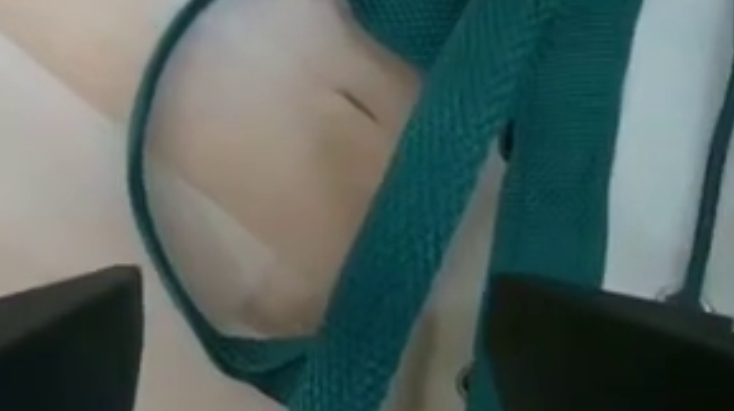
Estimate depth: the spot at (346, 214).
23 centimetres
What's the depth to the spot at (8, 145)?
21 centimetres
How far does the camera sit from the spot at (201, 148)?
22 centimetres
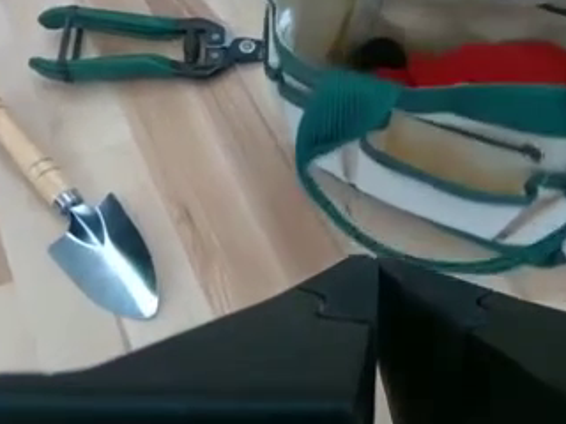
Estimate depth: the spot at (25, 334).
31 centimetres
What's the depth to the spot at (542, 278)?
32 centimetres
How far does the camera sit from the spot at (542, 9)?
21 centimetres
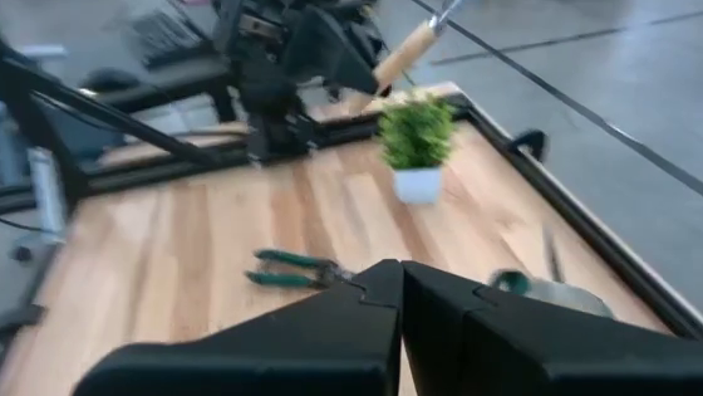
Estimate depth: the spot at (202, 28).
103 centimetres
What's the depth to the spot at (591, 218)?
54 centimetres
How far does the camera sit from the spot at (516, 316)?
6 centimetres
